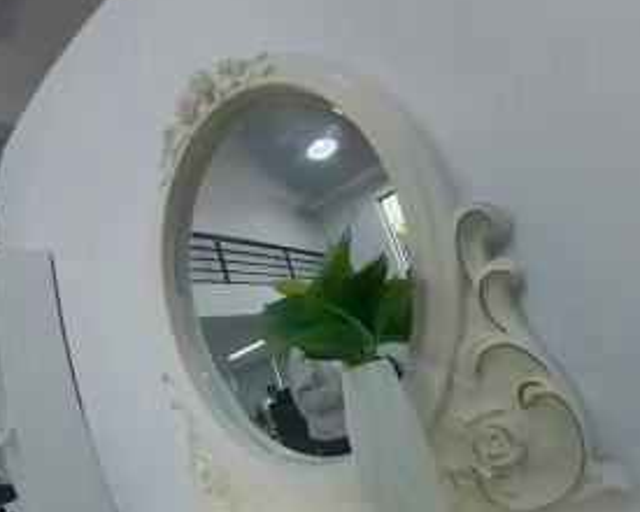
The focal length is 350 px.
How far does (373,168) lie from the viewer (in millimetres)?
454

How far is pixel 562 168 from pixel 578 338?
0.166m

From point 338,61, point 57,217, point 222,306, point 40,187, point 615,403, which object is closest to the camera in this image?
point 615,403

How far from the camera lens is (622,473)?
22.7cm

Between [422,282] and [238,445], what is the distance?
401 mm

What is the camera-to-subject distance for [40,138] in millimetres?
1483

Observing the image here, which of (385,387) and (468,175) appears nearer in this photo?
(385,387)

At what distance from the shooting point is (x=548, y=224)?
1.047 feet

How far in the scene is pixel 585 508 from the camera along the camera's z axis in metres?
0.226

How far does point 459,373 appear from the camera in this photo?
323 millimetres

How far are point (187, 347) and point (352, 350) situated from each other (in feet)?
1.405

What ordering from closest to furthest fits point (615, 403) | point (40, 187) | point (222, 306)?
1. point (615, 403)
2. point (222, 306)
3. point (40, 187)

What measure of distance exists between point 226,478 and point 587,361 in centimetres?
57.8

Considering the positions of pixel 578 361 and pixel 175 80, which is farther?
pixel 175 80

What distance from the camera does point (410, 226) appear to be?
369mm

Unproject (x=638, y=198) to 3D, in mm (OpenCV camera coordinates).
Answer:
(293, -76, 275)

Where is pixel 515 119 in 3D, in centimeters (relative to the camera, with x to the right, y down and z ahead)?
(19.6, -15.1, 35.0)

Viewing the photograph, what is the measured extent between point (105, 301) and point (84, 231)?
0.273 metres

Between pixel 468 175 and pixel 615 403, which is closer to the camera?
pixel 615 403

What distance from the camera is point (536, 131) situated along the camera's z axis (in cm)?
33.7

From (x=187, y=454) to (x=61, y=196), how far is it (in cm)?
108.5

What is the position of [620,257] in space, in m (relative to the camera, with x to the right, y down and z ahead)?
(0.277, -0.018, 0.278)

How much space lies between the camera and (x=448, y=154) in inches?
15.15
